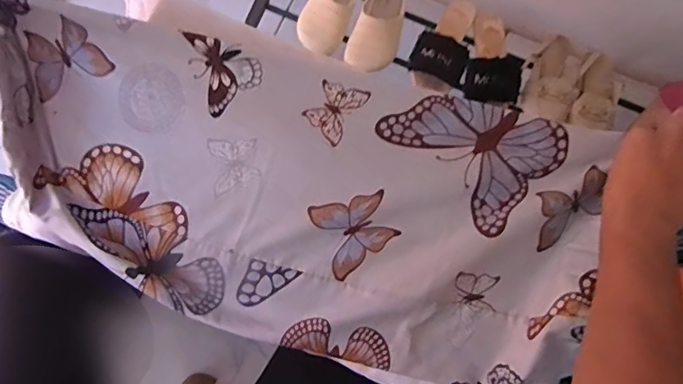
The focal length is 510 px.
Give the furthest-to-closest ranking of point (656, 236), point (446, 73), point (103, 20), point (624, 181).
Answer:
point (446, 73) > point (103, 20) > point (624, 181) > point (656, 236)

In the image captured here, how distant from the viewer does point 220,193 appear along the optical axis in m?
0.58

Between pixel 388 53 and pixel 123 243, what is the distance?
702mm

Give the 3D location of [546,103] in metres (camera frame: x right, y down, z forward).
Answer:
(0.416, -0.181, 1.080)

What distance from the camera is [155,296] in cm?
56.2

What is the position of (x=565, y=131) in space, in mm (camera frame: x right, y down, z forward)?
(246, -66, 586)

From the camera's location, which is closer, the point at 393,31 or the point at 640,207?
the point at 640,207

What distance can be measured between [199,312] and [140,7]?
1.364 ft

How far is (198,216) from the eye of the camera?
0.58 metres

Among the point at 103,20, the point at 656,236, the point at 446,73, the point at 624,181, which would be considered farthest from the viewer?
the point at 446,73

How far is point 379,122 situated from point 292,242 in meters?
0.17

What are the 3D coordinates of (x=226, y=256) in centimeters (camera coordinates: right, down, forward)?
(-13.2, 7.3, 57.3)

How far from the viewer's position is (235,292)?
0.57m

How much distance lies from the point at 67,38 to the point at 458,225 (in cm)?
49.5

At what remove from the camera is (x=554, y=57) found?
3.656 feet

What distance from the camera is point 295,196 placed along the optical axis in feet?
1.92

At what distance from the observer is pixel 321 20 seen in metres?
1.09

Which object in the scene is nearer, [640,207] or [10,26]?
[640,207]

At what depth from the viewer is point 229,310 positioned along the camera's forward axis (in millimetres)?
567

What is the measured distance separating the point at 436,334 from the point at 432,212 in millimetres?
137

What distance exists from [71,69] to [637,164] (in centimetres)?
60.8

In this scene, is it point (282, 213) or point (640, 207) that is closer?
point (640, 207)

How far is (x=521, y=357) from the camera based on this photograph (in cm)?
55.4
